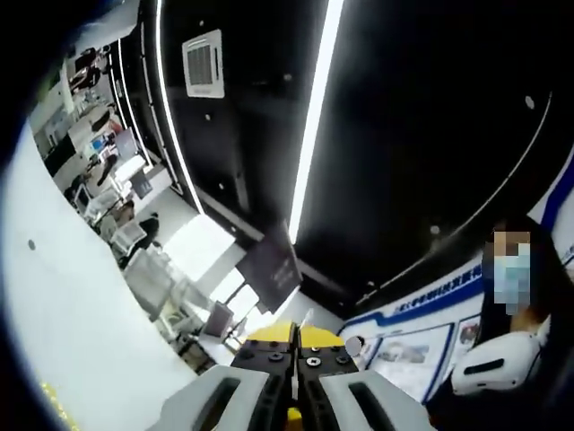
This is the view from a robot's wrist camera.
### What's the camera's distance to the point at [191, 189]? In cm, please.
435.6 centimeters.

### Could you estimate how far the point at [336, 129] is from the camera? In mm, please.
1718 millimeters.

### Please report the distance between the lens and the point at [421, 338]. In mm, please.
1438 millimeters.

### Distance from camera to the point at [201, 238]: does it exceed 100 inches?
Yes.

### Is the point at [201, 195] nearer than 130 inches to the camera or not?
No.

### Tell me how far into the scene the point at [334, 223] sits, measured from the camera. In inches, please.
107.7 inches.

